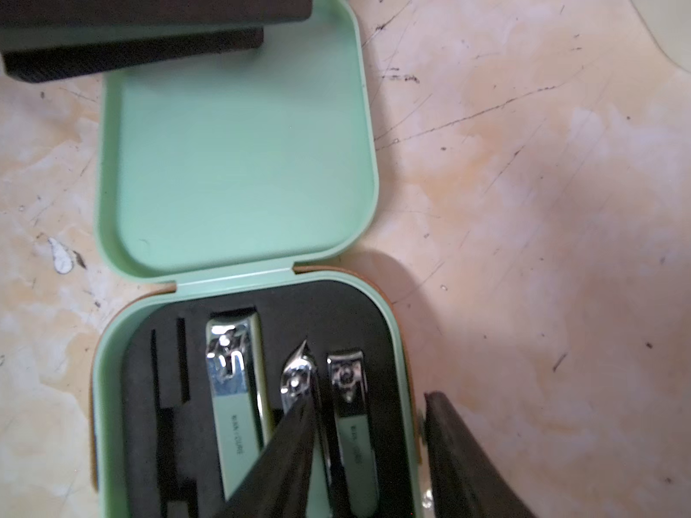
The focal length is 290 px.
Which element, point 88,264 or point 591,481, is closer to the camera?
point 591,481

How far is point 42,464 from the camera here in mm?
128

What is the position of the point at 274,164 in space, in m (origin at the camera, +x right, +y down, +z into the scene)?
(-0.027, -0.035, 0.117)

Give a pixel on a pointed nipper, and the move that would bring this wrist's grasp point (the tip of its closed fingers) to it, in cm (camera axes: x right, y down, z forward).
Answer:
[298, 372], offset (-2.4, -1.2, 1.0)

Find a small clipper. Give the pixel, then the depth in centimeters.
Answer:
[350, 389], 10.3 centimeters

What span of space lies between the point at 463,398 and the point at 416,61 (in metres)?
0.13

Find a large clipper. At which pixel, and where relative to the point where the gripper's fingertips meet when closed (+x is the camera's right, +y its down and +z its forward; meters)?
(233,380), offset (-0.046, -0.009, 0.011)

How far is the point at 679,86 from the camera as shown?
10.8 centimetres

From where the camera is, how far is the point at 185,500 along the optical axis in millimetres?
108

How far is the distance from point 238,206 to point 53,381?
105mm

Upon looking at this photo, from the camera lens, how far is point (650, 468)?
0.10 meters

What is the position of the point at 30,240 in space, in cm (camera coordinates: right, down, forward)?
(-13.7, -0.8, 13.6)

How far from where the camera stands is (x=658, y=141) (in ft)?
0.35

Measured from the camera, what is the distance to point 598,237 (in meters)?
0.11

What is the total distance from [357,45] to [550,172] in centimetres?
9.3

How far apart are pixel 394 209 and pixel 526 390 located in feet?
0.27

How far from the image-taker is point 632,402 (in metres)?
0.10

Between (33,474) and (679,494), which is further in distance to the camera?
(33,474)

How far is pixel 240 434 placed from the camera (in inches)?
4.21
